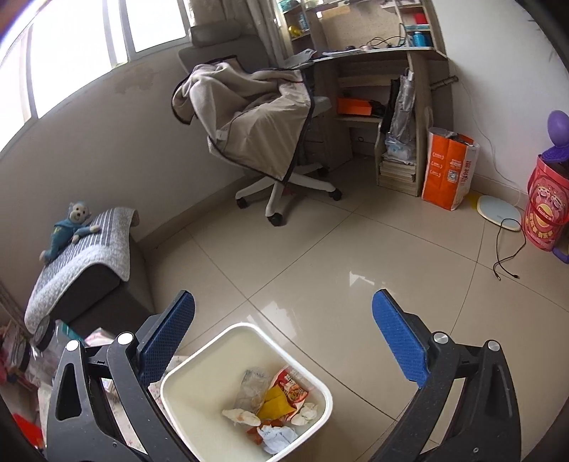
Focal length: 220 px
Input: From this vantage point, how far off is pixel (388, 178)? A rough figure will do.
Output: Maybe 1.02 m.
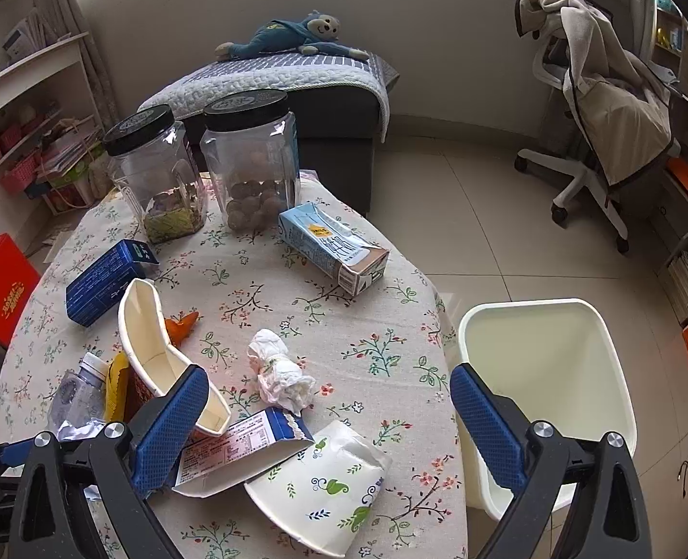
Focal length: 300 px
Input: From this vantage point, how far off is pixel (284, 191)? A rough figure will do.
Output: Maybe 0.32 m.
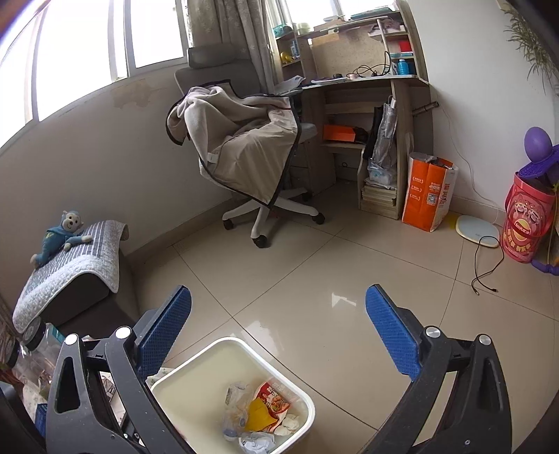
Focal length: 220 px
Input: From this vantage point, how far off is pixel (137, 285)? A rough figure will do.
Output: Maybe 0.93 m.
